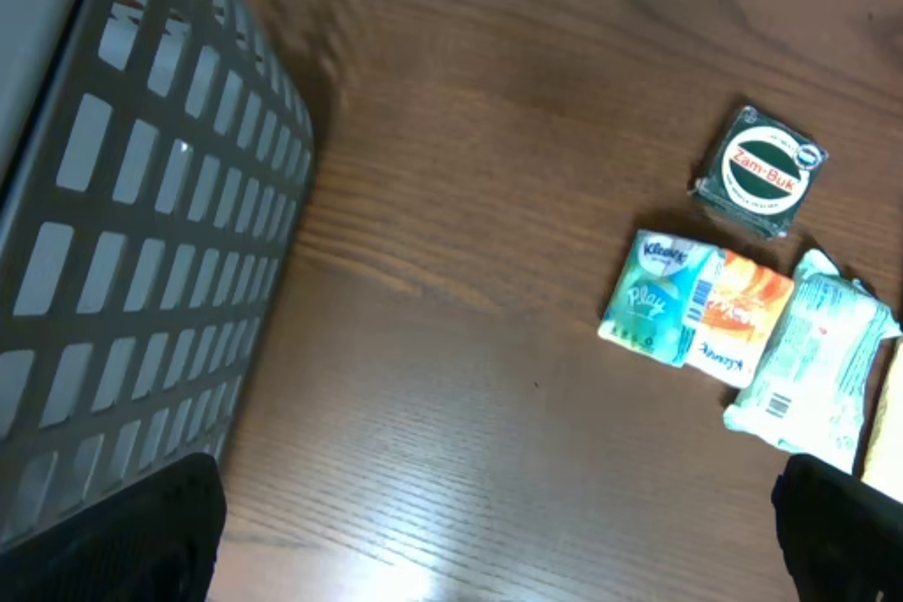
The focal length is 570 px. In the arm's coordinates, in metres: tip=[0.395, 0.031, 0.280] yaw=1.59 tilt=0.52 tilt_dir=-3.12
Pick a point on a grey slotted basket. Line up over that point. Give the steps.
Grey slotted basket: pixel (95, 335)
Where the gripper would land: (491, 364)
Gap right in the image: about -0.132 m
Gap up in the image: about 0.023 m
Image right, in the arm's axes = (cos(yaw), sin(yaw)) = (cos(1.59), sin(1.59)) = (-0.019, 1.000)
Image up, in the arm's axes = (-sin(yaw), cos(yaw)) = (-1.000, -0.019)
Move = gap right * image right + gap up * image up = -0.132 * (-0.019, 1.000) + 0.023 * (-1.000, -0.019) = (-0.020, -0.132) m
Target = tip + move = (0.395, 0.031) + (-0.020, -0.132) = (0.375, -0.101) m
Distance to move = sqrt((-0.020)^2 + (-0.132)^2) = 0.134 m
Lined up before the move (within 0.02 m)? 0.134 >= 0.02, so no
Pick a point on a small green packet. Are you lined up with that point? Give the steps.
Small green packet: pixel (764, 164)
Where the gripper would land: (491, 364)
Gap right in the image: about 0.172 m
Gap up in the image: about 0.129 m
Image right, in the arm's axes = (cos(yaw), sin(yaw)) = (cos(1.59), sin(1.59)) = (-0.019, 1.000)
Image up, in the arm's axes = (-sin(yaw), cos(yaw)) = (-1.000, -0.019)
Move = gap right * image right + gap up * image up = 0.172 * (-0.019, 1.000) + 0.129 * (-1.000, -0.019) = (-0.132, 0.170) m
Target = tip + move = (0.395, 0.031) + (-0.132, 0.170) = (0.263, 0.201) m
Distance to move = sqrt((-0.132)^2 + 0.170^2) = 0.215 m
Lined up (within 0.02 m)? 0.215 >= 0.02, so no
